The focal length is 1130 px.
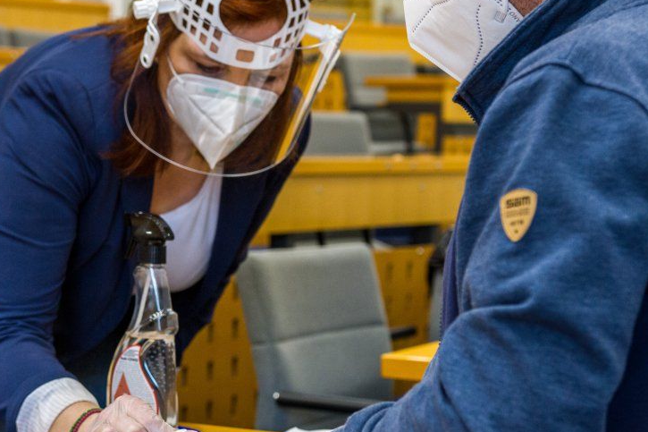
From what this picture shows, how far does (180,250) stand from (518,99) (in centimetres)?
91

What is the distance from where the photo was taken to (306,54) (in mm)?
1654

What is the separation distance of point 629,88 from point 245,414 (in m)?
2.43

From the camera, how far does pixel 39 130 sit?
1456mm

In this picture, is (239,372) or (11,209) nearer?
(11,209)

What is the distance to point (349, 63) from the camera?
8.59 metres

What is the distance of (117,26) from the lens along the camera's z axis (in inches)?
64.0

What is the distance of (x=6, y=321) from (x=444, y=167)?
2.72 m

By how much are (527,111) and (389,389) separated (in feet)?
6.45

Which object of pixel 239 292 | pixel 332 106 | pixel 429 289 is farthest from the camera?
pixel 332 106

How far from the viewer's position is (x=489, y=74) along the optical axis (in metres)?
0.93

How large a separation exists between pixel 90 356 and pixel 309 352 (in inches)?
34.1

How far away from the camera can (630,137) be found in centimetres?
75

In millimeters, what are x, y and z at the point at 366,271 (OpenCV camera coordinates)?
(102, 132, 2706)

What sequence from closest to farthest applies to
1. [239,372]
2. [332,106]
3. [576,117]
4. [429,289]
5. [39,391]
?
[576,117] < [39,391] < [239,372] < [429,289] < [332,106]

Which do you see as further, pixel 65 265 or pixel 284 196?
pixel 284 196

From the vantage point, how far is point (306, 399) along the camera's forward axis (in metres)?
2.17

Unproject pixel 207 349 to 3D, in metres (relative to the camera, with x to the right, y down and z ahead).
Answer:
(-0.31, 0.35, 2.96)

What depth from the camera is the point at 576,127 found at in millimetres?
762

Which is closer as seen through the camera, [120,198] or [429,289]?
[120,198]

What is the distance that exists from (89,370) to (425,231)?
7.98 ft

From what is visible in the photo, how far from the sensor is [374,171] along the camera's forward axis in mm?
3694

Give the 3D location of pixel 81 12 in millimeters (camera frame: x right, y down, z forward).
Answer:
(-1798, -1507, 8352)
